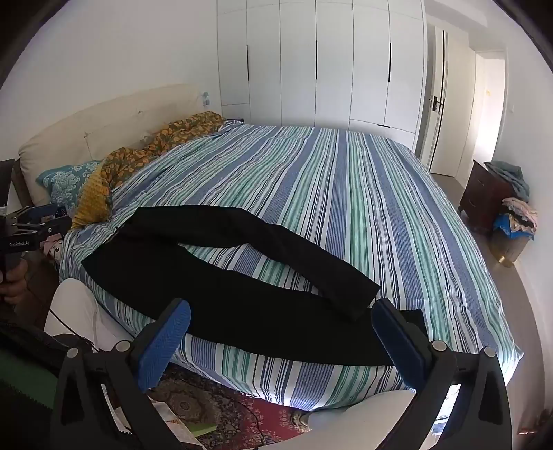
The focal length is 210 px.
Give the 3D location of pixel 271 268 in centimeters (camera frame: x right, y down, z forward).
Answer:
(-1.5, 6.8, 47.6)

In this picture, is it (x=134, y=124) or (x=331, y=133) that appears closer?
(x=134, y=124)

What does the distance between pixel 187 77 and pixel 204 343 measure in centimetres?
216.6

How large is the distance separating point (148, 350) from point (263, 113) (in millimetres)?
2558

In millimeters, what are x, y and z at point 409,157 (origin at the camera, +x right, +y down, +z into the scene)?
(833, -513, 1099)

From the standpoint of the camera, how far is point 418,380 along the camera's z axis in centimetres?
5.6

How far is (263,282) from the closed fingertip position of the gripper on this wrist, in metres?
0.315

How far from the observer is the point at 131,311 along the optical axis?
37.4 centimetres

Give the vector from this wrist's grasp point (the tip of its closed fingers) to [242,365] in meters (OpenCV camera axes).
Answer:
(-0.061, 0.179, 0.180)

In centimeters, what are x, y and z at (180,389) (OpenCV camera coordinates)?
(-36.8, 56.8, 58.8)

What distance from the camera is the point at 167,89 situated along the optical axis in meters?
1.168

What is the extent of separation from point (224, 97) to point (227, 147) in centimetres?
153.7

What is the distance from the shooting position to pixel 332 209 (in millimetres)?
640

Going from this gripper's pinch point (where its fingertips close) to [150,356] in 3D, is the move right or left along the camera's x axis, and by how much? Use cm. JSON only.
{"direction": "left", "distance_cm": 5.4}

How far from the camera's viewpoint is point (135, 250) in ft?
1.681

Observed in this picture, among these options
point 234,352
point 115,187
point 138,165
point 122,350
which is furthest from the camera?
point 138,165

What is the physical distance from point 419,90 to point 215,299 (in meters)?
2.510

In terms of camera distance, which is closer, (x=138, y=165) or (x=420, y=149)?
(x=138, y=165)

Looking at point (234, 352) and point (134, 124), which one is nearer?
point (234, 352)

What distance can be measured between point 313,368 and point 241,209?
468 millimetres

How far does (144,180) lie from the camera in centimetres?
82.3

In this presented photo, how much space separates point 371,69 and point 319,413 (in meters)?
2.516

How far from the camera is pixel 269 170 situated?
88.1 cm

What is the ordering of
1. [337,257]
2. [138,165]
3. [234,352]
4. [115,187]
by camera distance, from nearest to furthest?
[234,352]
[337,257]
[115,187]
[138,165]

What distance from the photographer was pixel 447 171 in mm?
2071

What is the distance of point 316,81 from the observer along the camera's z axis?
5.743 feet

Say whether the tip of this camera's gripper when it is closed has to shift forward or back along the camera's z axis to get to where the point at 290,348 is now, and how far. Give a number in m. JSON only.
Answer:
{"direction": "forward", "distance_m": 0.183}
